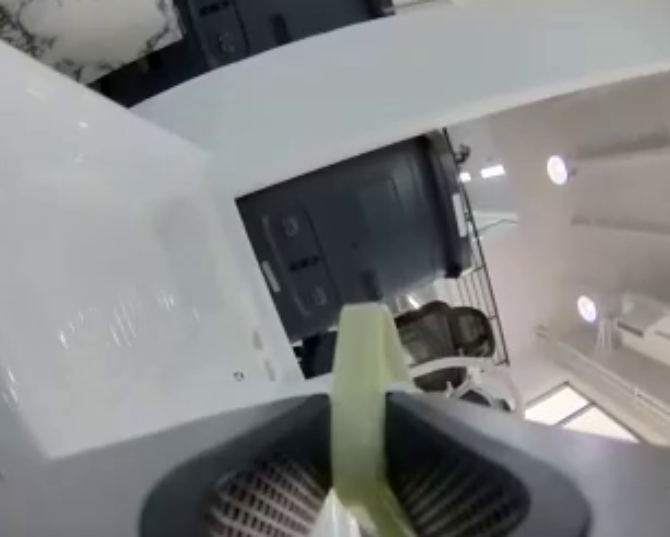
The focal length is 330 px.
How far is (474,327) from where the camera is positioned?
1.284 meters

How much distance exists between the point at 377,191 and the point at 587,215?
5.734 metres

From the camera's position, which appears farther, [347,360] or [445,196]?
[445,196]

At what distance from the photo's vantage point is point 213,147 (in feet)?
1.748

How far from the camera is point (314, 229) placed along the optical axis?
2.873ft

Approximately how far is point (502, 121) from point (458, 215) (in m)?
4.794

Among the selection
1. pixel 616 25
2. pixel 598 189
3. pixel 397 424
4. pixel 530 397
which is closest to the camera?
pixel 397 424

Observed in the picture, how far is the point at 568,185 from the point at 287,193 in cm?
583.5

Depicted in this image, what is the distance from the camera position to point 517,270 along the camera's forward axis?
5.305 meters

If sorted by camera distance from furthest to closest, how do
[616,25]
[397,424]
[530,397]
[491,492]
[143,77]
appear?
[530,397]
[143,77]
[616,25]
[397,424]
[491,492]

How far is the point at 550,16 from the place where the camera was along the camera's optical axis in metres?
0.493

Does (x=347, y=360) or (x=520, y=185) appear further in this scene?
(x=520, y=185)

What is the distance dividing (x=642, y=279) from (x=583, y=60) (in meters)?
5.593

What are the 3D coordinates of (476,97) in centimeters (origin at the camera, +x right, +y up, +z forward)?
(26.2, 31.5, 53.3)

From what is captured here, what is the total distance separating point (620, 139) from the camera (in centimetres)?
364.7

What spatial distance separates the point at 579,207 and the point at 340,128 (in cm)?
610.6

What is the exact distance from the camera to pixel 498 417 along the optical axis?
85mm

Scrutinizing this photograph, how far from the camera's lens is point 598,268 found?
490.1 centimetres

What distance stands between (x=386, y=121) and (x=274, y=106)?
19.7 centimetres

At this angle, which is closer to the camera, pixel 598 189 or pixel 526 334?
pixel 598 189

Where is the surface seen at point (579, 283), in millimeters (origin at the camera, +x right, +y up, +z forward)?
(4581, -364, 5339)

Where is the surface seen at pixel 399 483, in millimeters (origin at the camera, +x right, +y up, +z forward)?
(21, -73, 101)

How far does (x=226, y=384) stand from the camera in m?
0.476
